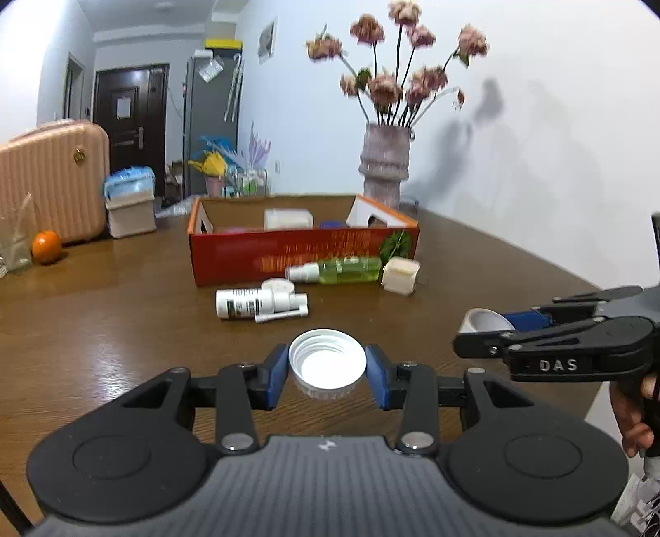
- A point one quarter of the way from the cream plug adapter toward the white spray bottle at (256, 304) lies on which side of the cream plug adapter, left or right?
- left
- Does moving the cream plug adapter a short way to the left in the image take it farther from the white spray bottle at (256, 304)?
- no
